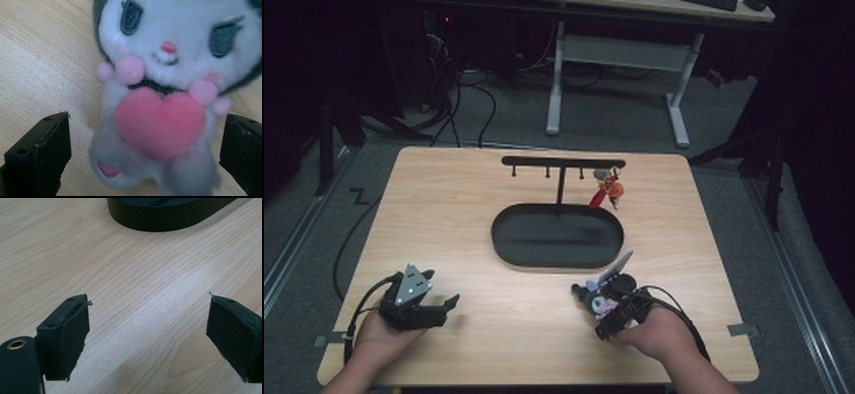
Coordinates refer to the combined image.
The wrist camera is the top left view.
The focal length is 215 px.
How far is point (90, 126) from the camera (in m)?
0.126
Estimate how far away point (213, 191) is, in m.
0.127
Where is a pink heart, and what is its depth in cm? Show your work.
Position in the image: (160, 121)
Endpoints: (141, 150), (175, 92)
Size in pixels = √((175 - 141)² + (150 - 92)²) = 67 px
True size ≈ 3.0 cm
Distance from the camera = focal length × true size / size in pixels = 215 × 3.0 / 67 = 9.6 cm
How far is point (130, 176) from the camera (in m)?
0.103
